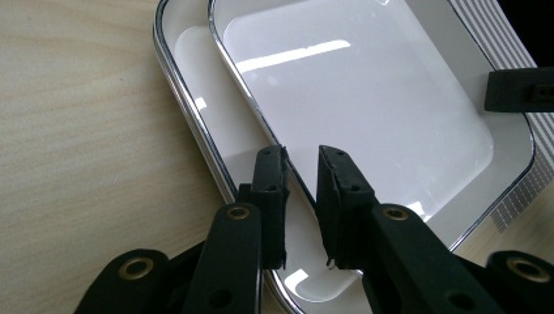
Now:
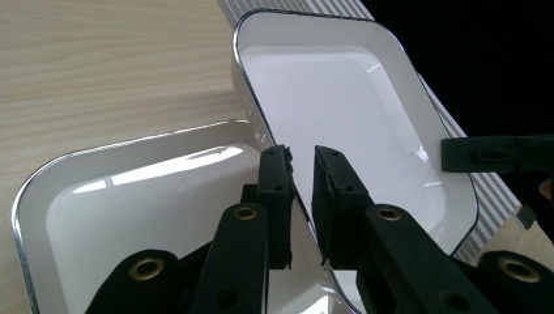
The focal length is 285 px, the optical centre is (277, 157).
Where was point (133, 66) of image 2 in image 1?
out of view
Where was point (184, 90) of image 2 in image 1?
out of view
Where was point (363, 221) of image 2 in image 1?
on the gripper
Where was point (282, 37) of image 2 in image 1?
out of view
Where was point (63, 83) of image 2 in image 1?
out of view
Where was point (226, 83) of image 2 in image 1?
out of view
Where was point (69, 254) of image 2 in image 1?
[206, 85]
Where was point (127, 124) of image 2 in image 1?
out of view
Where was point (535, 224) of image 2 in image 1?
out of view
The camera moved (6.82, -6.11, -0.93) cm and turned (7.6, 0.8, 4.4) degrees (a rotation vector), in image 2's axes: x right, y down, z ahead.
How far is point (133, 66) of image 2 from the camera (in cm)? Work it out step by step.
Match in image 1: out of view, so can't triangulate
Depth ≈ 21.8 cm
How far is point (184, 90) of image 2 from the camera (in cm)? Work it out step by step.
Match in image 1: out of view, so can't triangulate
Depth ≈ 22.8 cm
